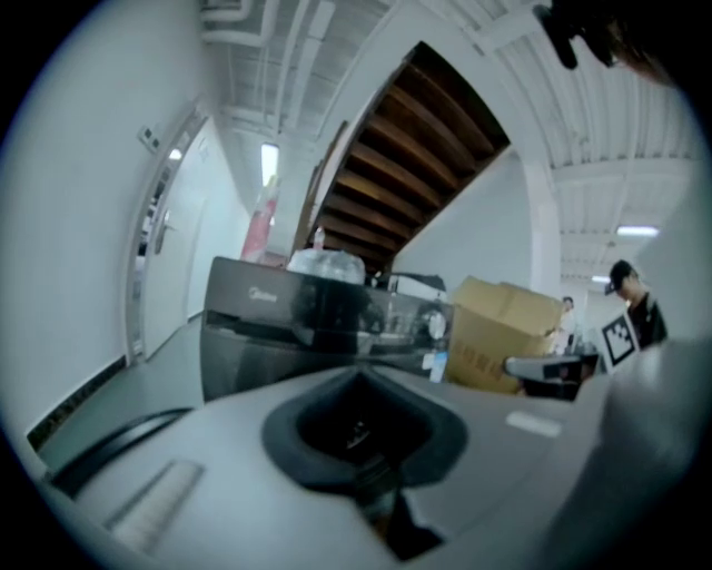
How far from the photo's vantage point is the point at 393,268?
8.433ft

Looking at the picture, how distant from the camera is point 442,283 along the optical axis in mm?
1444

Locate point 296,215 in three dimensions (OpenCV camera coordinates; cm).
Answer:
(-154.6, -180.0, 397.0)

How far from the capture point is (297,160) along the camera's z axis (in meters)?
2.034

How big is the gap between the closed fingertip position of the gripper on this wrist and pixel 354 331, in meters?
0.200

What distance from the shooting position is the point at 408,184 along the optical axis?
1.439m

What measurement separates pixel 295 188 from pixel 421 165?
2370 millimetres

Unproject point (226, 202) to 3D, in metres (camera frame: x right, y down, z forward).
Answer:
(-1.928, -1.237, 1.956)

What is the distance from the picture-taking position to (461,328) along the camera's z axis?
832 millimetres

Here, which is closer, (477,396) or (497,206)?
(477,396)

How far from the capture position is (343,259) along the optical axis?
1230mm

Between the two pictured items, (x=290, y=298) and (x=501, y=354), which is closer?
(x=290, y=298)

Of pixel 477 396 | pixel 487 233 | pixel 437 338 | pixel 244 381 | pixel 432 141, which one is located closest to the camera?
pixel 477 396

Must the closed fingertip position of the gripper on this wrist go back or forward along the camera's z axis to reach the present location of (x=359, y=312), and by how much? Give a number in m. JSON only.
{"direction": "forward", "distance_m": 0.201}

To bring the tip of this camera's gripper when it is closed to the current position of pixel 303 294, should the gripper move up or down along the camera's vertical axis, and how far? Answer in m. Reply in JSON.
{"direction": "up", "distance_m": 0.038}

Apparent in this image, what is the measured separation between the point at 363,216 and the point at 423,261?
0.950 metres

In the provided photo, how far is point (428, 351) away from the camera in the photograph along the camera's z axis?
387 mm

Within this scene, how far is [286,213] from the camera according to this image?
3961mm

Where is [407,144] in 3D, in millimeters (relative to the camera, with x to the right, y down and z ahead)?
(429, -1195, 1133)

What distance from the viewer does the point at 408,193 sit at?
1.597 metres

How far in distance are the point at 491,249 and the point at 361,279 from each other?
4.105 feet

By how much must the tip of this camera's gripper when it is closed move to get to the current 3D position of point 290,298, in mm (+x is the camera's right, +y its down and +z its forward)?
(-119, -31, 160)

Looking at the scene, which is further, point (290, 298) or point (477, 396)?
point (290, 298)

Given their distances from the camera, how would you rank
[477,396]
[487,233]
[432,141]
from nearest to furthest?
[477,396]
[432,141]
[487,233]

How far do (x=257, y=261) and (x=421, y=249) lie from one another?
2.123 m

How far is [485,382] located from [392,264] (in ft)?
6.950

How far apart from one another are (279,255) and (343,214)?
351.5 cm
